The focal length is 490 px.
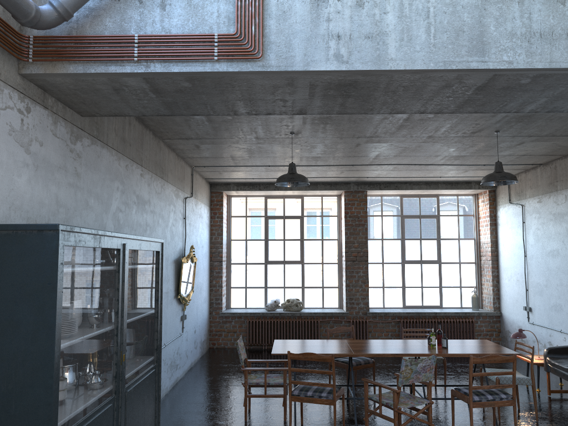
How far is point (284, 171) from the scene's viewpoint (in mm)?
10284

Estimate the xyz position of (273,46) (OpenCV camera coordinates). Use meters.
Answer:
(-0.08, -1.19, 3.54)

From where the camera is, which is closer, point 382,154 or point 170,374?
point 170,374

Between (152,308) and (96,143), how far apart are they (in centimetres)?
175

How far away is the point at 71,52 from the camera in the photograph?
11.6 feet

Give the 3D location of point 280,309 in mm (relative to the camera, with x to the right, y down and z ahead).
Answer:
(-75, 2382, 12104)

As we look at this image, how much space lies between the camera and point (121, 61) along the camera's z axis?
3.55 meters

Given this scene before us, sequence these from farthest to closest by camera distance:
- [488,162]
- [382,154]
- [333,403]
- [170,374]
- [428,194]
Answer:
1. [428,194]
2. [488,162]
3. [382,154]
4. [170,374]
5. [333,403]

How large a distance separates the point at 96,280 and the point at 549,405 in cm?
655

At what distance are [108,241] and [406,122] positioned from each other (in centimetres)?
439

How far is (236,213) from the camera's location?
41.4 ft

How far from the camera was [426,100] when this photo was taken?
13.7 ft

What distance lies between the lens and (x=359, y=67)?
11.5ft

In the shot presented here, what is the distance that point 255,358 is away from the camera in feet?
33.8

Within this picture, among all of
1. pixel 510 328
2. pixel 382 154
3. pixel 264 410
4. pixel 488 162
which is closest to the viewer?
pixel 264 410

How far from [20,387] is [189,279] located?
6.23 meters

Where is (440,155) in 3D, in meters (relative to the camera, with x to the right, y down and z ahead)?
(2.75, -1.02, 8.67)

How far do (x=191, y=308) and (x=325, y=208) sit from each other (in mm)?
4639

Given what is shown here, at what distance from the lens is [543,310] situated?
31.1 feet

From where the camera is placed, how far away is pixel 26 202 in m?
3.66

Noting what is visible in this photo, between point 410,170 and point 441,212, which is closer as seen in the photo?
point 410,170

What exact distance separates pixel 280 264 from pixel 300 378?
422 centimetres
